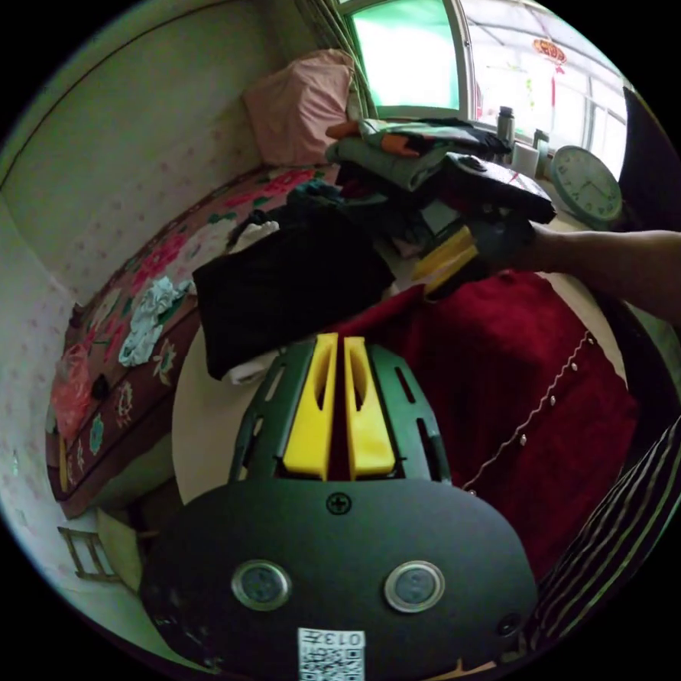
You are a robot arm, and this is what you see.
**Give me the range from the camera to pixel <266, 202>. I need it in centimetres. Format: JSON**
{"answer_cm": 110.6}

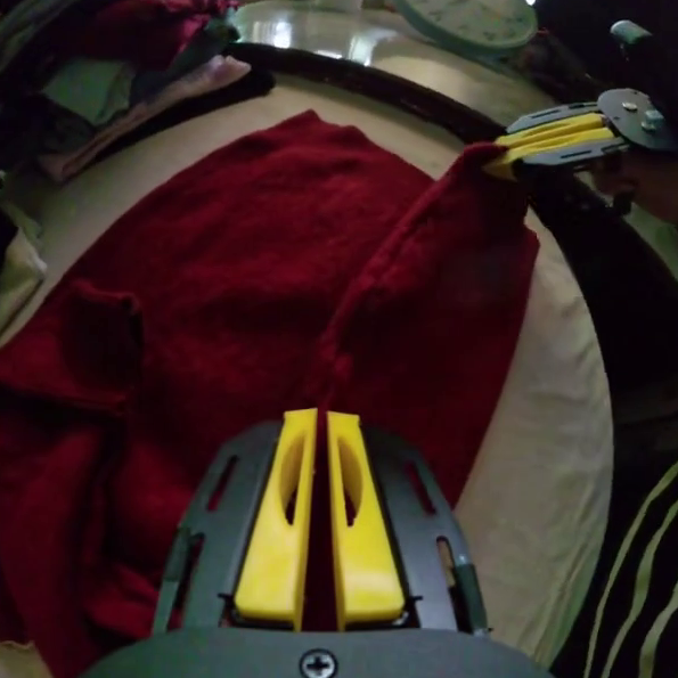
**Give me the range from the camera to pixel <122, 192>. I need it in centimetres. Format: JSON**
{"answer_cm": 28.4}

